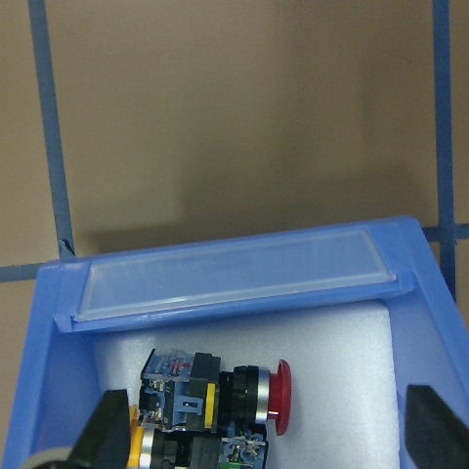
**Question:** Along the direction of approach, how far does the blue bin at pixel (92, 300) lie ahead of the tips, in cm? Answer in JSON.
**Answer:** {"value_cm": 6.3}

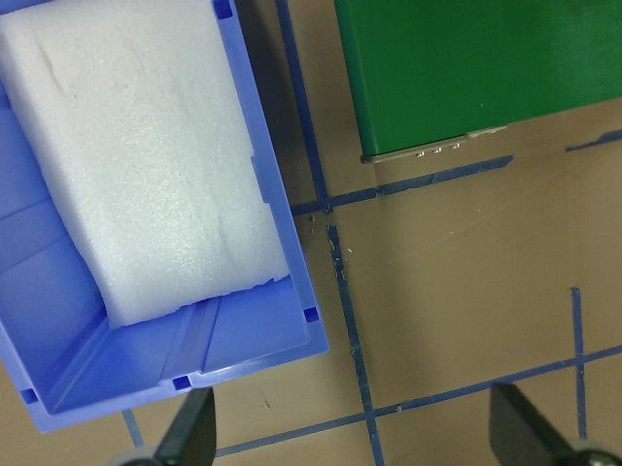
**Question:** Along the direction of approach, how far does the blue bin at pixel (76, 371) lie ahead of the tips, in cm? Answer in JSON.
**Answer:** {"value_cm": 16.7}

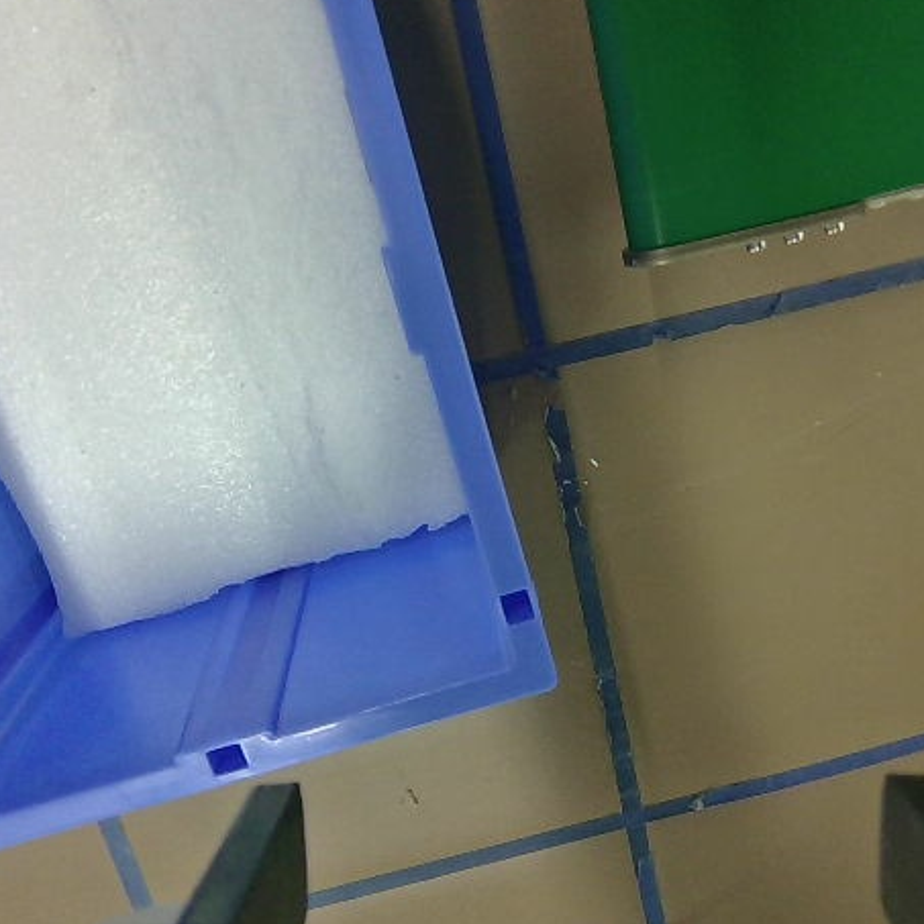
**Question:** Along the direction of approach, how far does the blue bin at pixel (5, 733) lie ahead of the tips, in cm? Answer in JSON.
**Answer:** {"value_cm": 15.2}

